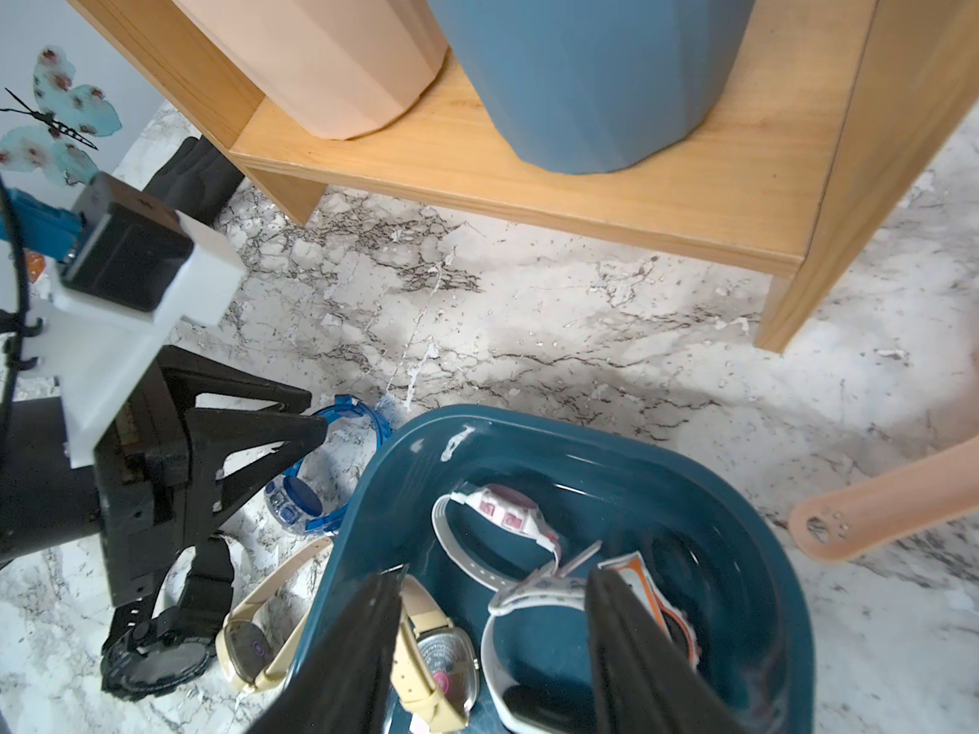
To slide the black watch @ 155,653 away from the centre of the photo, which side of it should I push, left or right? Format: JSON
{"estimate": "right"}
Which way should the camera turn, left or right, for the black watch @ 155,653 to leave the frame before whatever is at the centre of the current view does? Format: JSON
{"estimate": "right"}
